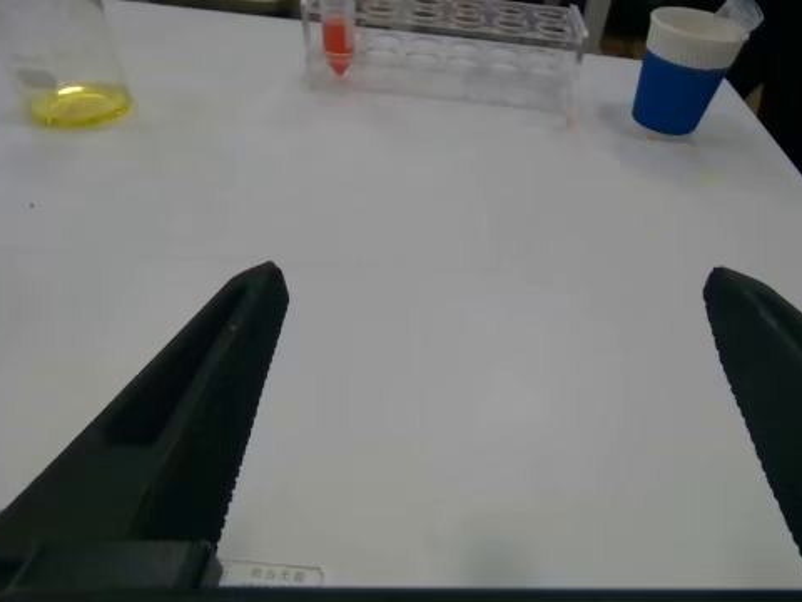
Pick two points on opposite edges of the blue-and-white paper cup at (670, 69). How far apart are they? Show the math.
Actual span ≈ 6.2 cm
Edge pixels: (643, 64), (720, 80)
Span in pixels = √((720 − 643)² + (80 − 64)²) = 79 px
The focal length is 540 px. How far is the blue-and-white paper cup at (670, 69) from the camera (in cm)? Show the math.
Distance = focal length × actual span ÷ span in pixels = 540 × 6.2 ÷ 79 = 42.4 cm
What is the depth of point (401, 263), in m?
0.34
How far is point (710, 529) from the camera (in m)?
0.23
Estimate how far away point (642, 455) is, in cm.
25.3
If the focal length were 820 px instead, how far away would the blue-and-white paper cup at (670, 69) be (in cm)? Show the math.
Distance = focal length × actual span ÷ span in pixels = 820 × 6.2 ÷ 79 = 64.4 cm
